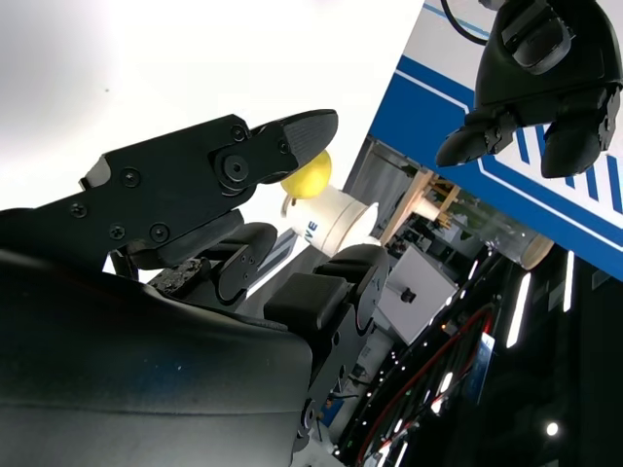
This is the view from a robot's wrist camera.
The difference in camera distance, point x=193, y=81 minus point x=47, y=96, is 0.082 metres.
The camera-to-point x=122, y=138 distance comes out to 0.246 metres.
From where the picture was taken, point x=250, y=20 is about 0.287 metres away.
